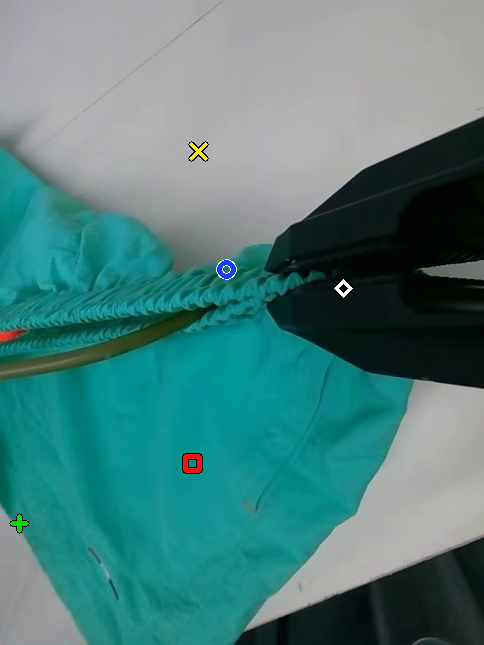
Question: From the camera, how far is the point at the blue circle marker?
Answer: approx. 9.5 cm

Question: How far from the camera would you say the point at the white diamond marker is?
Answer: approx. 6.6 cm

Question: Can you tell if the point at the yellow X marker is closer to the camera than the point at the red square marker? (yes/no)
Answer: no

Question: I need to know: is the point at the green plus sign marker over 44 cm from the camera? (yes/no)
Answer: no

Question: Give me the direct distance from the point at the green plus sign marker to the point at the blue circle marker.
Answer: approx. 25.4 cm

